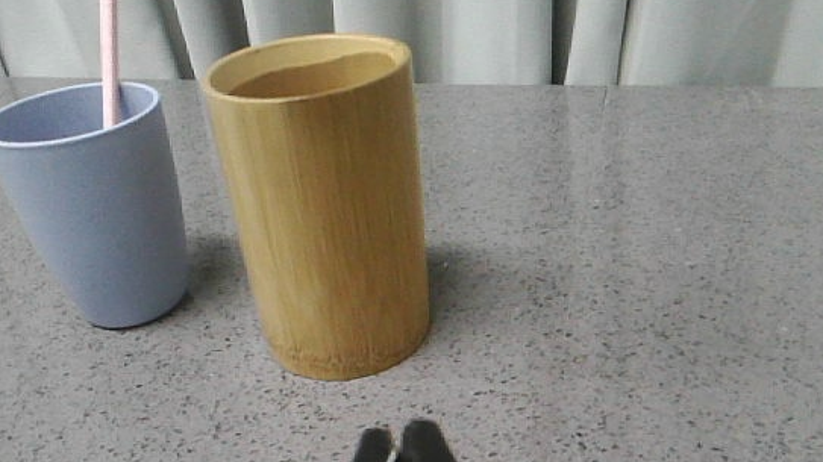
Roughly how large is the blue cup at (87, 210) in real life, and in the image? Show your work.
True size: about 11.9 cm
Edges: (63, 87), (111, 328)
Apparent size = sqrt((111 - 63)^2 + (328 - 87)^2) = 246 px
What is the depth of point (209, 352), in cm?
35.2
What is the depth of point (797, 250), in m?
0.383
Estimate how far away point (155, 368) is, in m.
0.344
